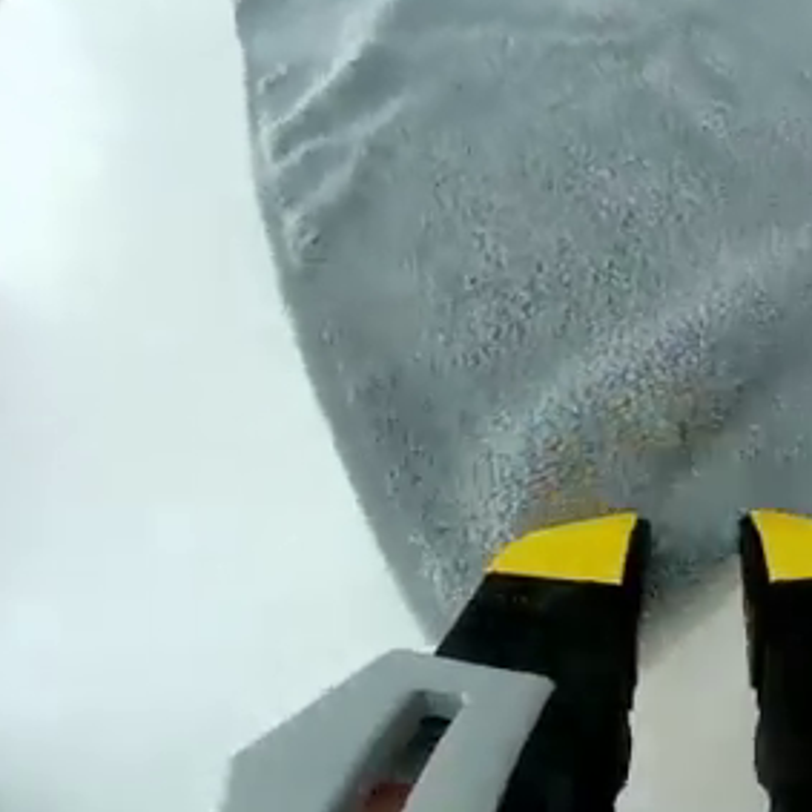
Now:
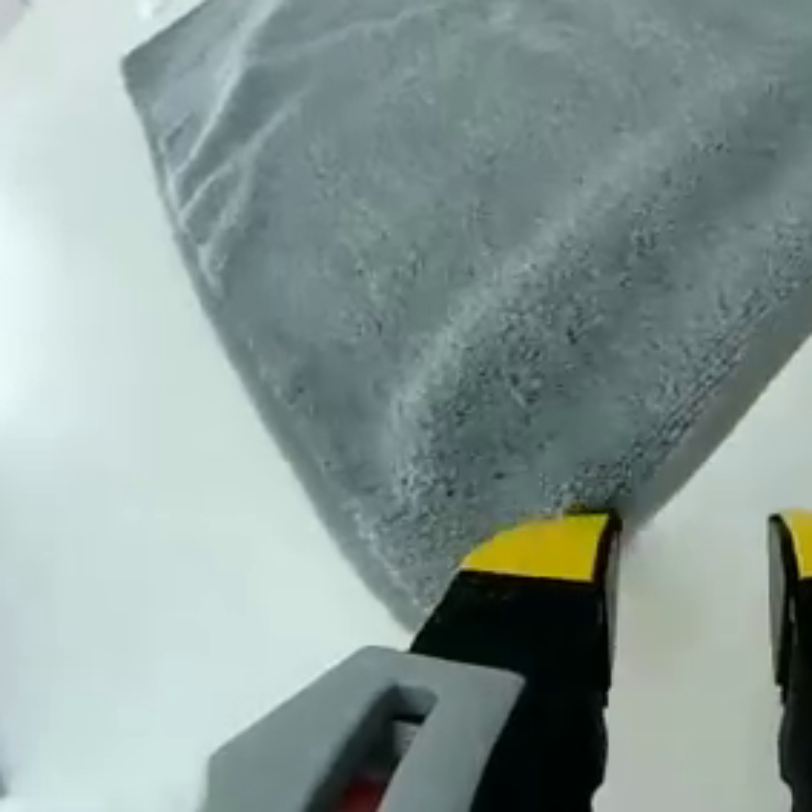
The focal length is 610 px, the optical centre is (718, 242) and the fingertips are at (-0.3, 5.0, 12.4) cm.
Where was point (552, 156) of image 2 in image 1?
[690, 234]
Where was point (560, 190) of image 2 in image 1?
[694, 273]
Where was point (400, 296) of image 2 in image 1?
[506, 336]
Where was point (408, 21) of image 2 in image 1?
[555, 45]
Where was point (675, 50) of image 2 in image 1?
out of view
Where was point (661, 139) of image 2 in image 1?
[801, 245]
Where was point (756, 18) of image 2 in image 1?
out of view
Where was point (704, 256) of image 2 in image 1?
out of view
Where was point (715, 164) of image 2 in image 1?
out of view
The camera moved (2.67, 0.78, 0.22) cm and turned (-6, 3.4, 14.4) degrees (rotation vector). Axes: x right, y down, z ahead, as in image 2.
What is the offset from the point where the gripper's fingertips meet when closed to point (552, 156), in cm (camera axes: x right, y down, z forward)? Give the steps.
Match in image 1: (690, 234)
Lens distortion: small
Corrected for the turn = (690, 234) rotated by (6, -3.4, -14.4) degrees = (644, 182)
Parallax in x = 644 - 552 = 92 px
Pixels from centre = 644 - 718 = -74 px
Depth = (focal length * move right - pixels from centre * move ahead) / parallax = (610 * 2.67 - (-74) * 0.22) / 92 = (1628.7 - (-16.28)) / 92 = 1644.98 / 92 = 17.9 cm
Right of the camera = (x - centre x) * depth / focal length = (552 - 718) * 17.9 / 610 = -4.9 cm
Down from the camera = (y - centre y) * depth / focal length = (156 - 242) * 17.9 / 610 = -2.5 cm
Offset = (right, down, depth) - fingertips = (-4.9, -2.5, 17.9) - (-0.3, 5.0, 12.4) = (-4.6, -7.5, 5.5) cm
Between the fingers? no
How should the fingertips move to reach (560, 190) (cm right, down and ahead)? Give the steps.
Match in image 1: (694, 273)
Lens distortion: small
Corrected for the turn = (694, 273) rotated by (6, -3.4, -14.4) degrees = (658, 219)
Parallax in x = 658 - 560 = 98 px
Pixels from centre = 658 - 718 = -60 px
Depth = (focal length * move right - pixels from centre * move ahead) / parallax = (610 * 2.67 - (-60) * 0.22) / 98 = (1628.7 - (-13.2)) / 98 = 1641.9 / 98 = 16.8 cm
Right of the camera = (x - centre x) * depth / focal length = (560 - 718) * 16.8 / 610 = -4.4 cm
Down from the camera = (y - centre y) * depth / focal length = (190 - 242) * 16.8 / 610 = -1.4 cm
Offset = (right, down, depth) - fingertips = (-4.4, -1.4, 16.8) - (-0.3, 5.0, 12.4) = (-4.1, -6.4, 4.4) cm
Between the fingers? no
